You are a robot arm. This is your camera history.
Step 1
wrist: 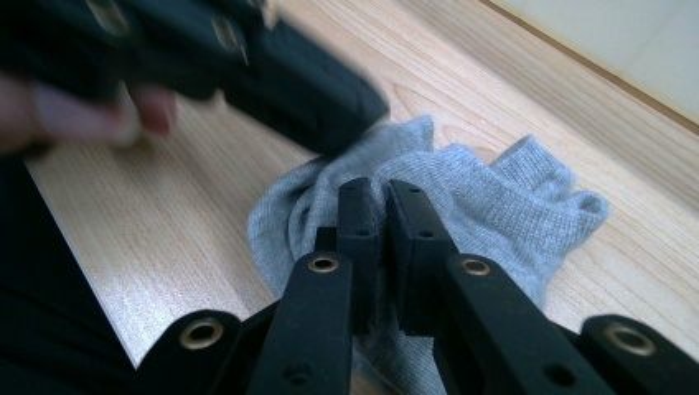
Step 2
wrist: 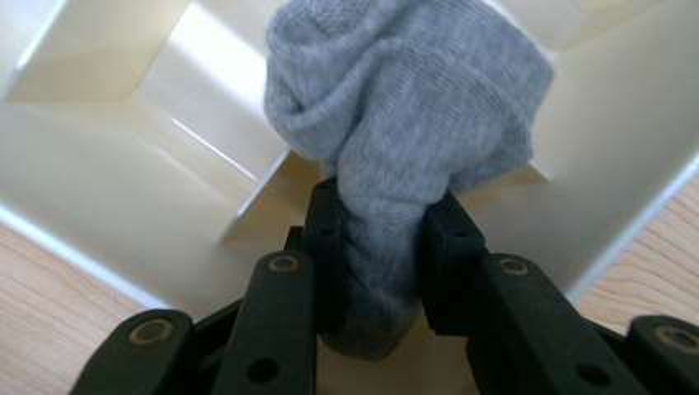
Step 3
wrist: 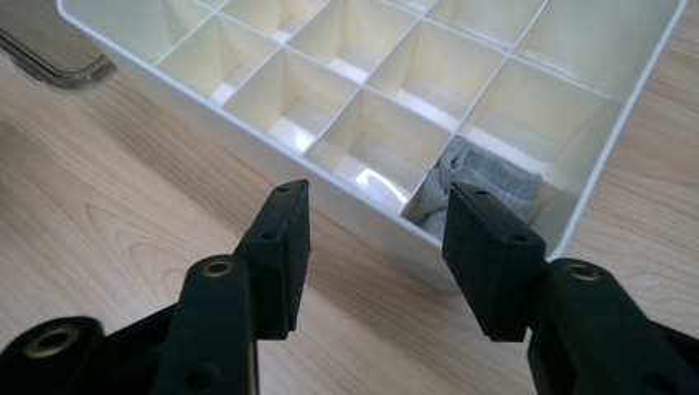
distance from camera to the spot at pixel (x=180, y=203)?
0.230 m
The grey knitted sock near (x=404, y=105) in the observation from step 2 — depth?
0.073 m
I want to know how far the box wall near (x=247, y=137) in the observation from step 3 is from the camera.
0.167 m
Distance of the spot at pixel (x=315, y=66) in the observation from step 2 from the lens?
0.072 m
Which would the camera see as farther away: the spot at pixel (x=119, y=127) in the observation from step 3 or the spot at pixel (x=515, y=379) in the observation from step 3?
the spot at pixel (x=119, y=127) in the observation from step 3
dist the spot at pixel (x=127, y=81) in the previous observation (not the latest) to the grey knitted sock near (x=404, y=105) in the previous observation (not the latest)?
0.097 m
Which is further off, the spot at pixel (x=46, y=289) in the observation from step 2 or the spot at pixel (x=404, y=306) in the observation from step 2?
the spot at pixel (x=46, y=289) in the observation from step 2
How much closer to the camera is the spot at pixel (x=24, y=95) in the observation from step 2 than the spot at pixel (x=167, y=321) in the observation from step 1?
0.027 m
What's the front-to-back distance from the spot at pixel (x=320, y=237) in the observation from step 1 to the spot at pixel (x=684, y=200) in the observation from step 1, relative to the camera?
0.053 m
